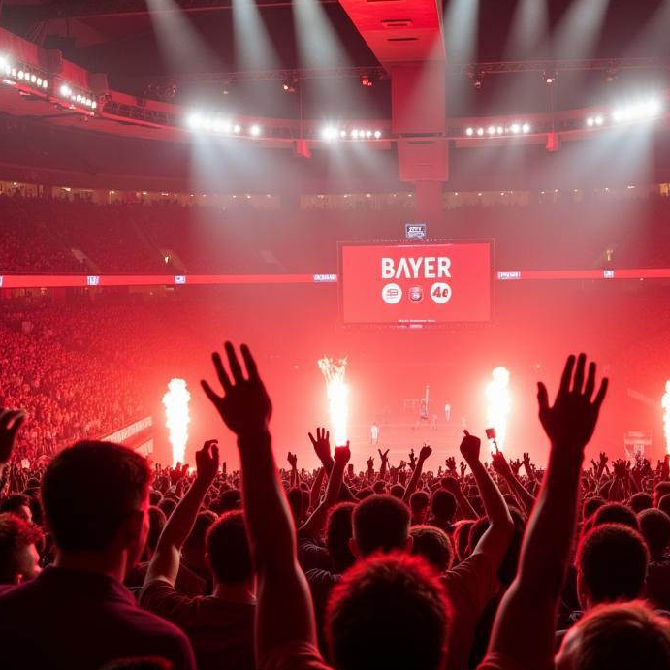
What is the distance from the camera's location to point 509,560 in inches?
191

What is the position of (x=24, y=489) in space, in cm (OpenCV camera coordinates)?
(-345, 173, 988)

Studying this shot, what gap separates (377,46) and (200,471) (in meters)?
19.9

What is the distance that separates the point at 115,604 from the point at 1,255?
3364 centimetres

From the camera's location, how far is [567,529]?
7.76ft

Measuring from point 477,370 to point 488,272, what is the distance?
12.6m

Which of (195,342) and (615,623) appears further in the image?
(195,342)

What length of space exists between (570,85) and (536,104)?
1.61 m

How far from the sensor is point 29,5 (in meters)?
28.4

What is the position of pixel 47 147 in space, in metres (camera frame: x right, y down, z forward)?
(-12.93, -8.43, 40.71)

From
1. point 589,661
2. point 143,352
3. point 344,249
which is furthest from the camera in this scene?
point 143,352

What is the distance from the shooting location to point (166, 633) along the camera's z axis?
8.26 feet

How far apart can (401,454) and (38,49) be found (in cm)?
1923

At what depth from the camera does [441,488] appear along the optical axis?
7654 millimetres

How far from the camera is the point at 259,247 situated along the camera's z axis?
150 feet

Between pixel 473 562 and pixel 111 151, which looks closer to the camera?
pixel 473 562

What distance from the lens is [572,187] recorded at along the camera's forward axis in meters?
43.9

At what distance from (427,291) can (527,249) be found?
14.8 meters

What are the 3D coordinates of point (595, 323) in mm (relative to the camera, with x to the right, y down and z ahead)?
(13005, -590, 42448)

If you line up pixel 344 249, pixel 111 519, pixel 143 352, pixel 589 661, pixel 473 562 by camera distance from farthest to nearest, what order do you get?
pixel 143 352 → pixel 344 249 → pixel 473 562 → pixel 111 519 → pixel 589 661

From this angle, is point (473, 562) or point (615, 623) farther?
point (473, 562)

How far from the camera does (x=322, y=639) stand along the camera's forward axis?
4650 millimetres

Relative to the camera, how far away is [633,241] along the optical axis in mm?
41726
